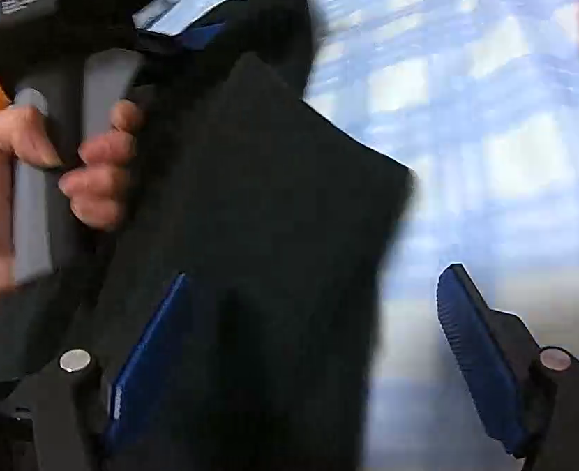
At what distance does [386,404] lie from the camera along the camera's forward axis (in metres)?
0.128

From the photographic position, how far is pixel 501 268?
0.418 feet

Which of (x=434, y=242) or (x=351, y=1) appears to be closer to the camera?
(x=434, y=242)

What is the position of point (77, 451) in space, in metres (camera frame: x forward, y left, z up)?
(0.058, 0.034, -0.037)

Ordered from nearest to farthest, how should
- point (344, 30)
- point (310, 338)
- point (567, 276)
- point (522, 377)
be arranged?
point (522, 377)
point (567, 276)
point (310, 338)
point (344, 30)

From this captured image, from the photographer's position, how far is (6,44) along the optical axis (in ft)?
0.525

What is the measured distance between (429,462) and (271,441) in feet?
0.163

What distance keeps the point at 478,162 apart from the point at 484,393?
9.9 cm

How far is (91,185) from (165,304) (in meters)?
0.116

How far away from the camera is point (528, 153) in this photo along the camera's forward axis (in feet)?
0.454

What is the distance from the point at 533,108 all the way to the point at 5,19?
24.3 cm

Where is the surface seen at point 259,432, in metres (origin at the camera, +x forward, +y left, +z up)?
(0.130, 0.010, -0.065)

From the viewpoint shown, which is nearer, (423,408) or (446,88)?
(423,408)

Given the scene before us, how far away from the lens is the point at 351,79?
22.9 cm

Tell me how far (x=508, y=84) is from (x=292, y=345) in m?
0.139

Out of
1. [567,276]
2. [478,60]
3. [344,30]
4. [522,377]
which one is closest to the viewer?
[522,377]

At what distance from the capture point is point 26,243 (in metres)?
0.177

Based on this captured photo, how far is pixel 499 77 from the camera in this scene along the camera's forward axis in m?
0.164

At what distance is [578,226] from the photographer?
115 mm

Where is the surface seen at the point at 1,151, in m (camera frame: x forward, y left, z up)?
(0.176, 0.145, 0.035)

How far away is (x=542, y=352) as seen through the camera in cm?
7.4

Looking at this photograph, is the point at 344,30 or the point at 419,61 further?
the point at 344,30

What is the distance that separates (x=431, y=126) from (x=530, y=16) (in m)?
0.084
